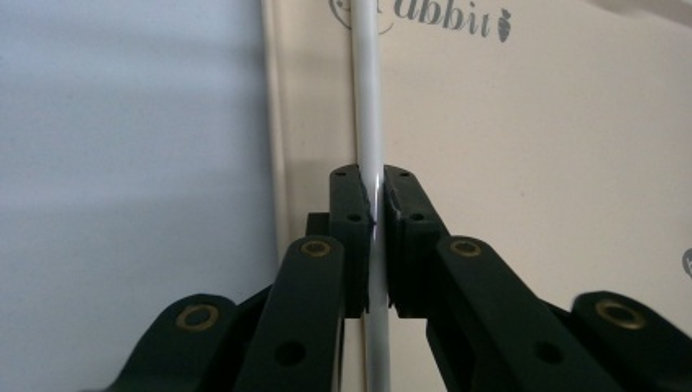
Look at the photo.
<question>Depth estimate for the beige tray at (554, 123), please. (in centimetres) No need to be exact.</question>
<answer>18 cm</answer>
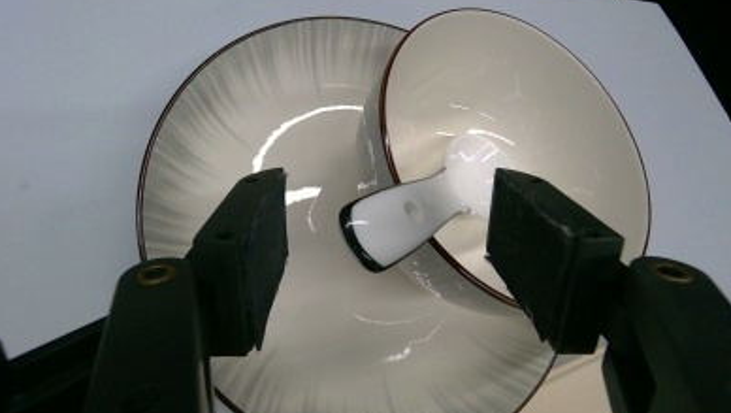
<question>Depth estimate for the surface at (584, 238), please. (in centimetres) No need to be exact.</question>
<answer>7 cm</answer>
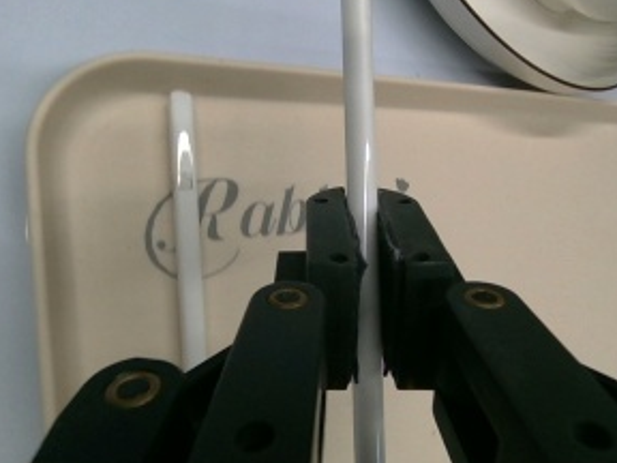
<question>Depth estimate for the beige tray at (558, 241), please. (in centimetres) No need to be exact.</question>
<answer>22 cm</answer>
